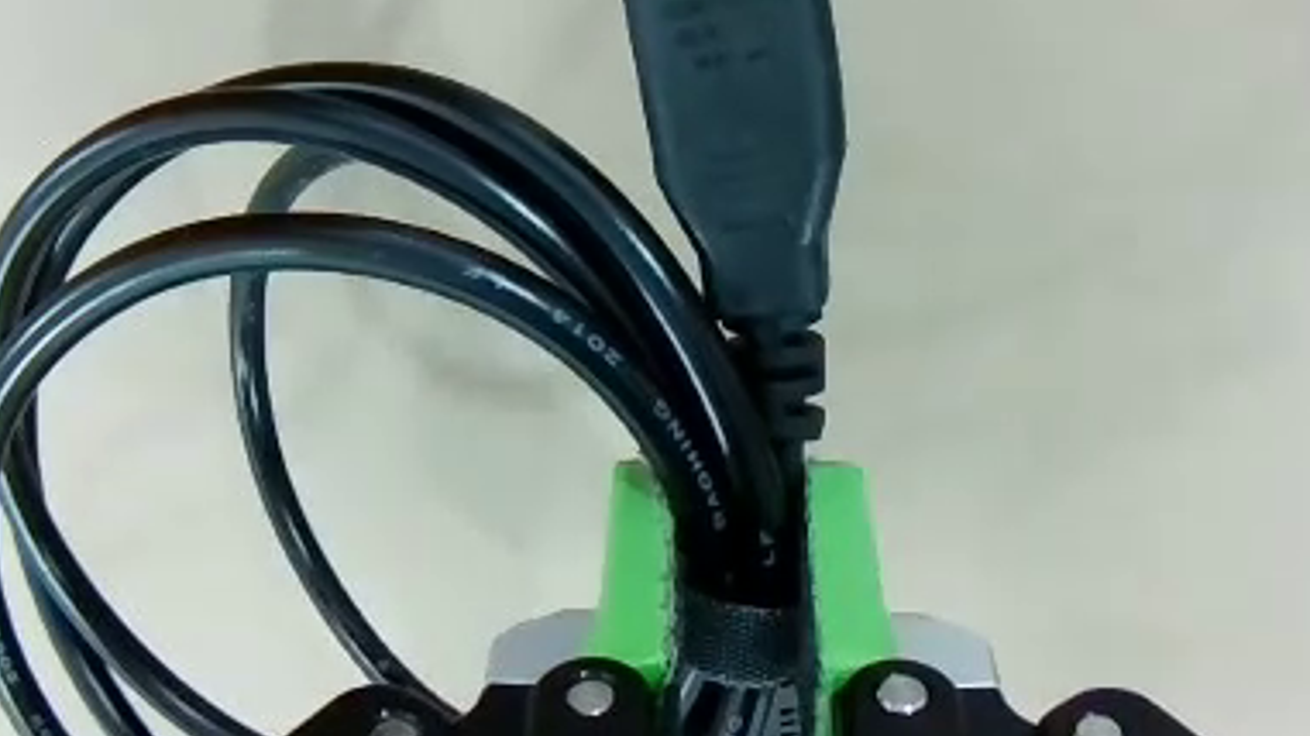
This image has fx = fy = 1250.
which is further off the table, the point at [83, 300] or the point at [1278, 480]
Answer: the point at [83, 300]
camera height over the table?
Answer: 9.4in
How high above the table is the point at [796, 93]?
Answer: 4.3in
